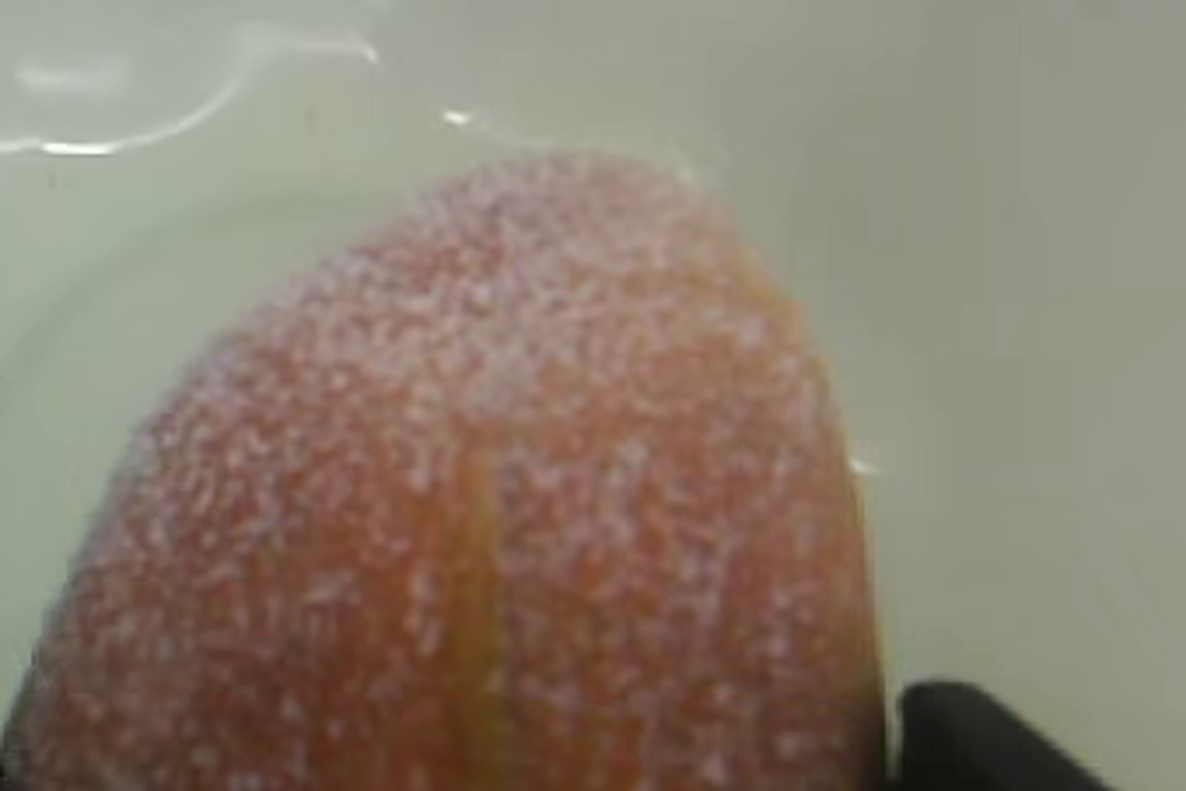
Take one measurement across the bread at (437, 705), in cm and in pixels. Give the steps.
Actual size ≈ 5.6 cm
Opposite edges: (19, 705), (879, 705)
Apparent size = 879 - 19 = 860 px
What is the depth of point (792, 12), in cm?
19.7
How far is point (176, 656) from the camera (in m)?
0.099
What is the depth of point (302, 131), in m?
0.215
